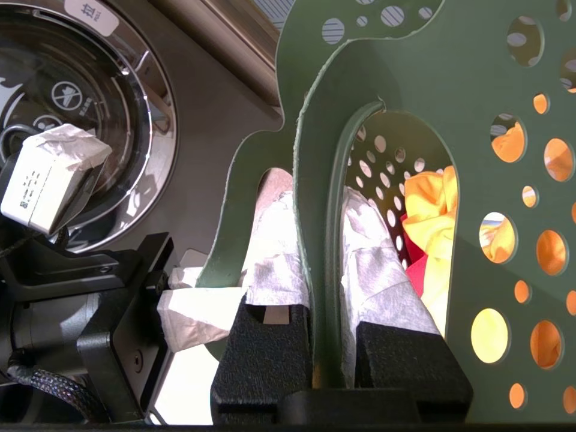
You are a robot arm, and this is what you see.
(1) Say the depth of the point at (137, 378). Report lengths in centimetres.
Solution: About 17.9 centimetres.
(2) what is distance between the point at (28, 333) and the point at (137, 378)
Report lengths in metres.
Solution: roughly 0.062 metres
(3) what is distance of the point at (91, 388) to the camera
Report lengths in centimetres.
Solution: Roughly 17.8 centimetres.
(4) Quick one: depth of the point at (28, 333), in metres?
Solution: Roughly 0.190 metres from the viewpoint.
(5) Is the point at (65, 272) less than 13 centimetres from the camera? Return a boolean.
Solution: false
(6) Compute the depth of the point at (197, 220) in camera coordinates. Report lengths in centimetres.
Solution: Its depth is about 106.5 centimetres.
